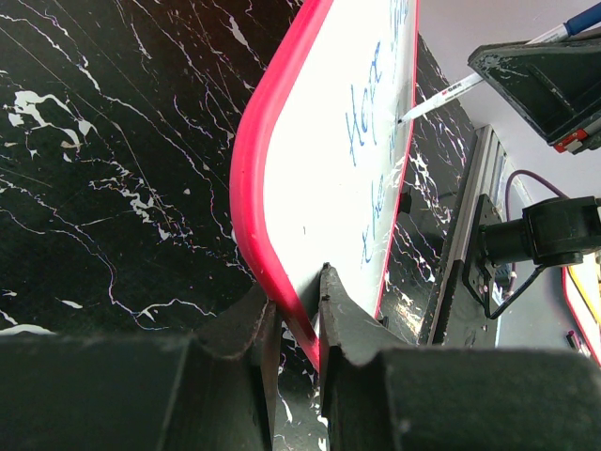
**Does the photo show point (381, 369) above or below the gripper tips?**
below

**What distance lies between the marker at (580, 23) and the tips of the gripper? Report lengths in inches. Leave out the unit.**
10.0

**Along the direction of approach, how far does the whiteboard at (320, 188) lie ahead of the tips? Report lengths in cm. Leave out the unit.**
1.2

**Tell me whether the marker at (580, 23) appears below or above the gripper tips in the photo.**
above

